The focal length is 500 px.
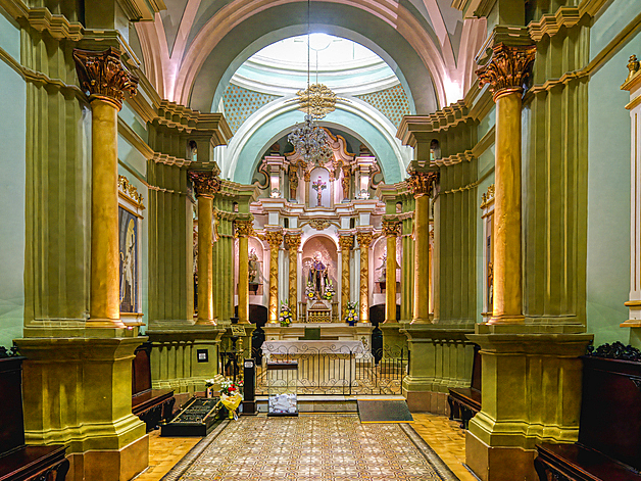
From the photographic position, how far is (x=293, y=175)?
24261 mm

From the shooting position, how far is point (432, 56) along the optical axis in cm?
1058

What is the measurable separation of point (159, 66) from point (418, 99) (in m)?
5.38

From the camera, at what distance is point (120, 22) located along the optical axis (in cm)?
571

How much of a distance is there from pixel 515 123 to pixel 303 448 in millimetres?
4828

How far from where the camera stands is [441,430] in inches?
306

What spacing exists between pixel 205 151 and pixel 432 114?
461 centimetres

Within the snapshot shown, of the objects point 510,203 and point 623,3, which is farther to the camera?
point 510,203

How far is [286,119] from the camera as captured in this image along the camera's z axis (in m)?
18.8

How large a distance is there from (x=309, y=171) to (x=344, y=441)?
18449 mm

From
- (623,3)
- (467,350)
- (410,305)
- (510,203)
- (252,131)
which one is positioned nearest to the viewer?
(623,3)

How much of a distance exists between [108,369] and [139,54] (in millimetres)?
6132

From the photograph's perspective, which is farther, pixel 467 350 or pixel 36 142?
pixel 467 350

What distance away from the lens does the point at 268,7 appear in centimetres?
1088

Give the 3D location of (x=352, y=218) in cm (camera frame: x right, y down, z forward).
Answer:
(145, -99, 2358)

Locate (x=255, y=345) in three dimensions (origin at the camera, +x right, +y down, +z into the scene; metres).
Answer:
(-2.46, 3.98, 18.37)

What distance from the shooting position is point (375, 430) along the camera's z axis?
7.68 meters

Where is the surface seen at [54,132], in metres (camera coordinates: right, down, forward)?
(-2.82, -1.14, 5.20)

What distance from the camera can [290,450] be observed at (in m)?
6.44

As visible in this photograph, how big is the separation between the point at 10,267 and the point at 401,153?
14.8 meters

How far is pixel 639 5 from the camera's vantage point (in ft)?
15.1

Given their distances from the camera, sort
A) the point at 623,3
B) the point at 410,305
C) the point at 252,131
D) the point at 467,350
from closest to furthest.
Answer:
the point at 623,3 → the point at 467,350 → the point at 410,305 → the point at 252,131
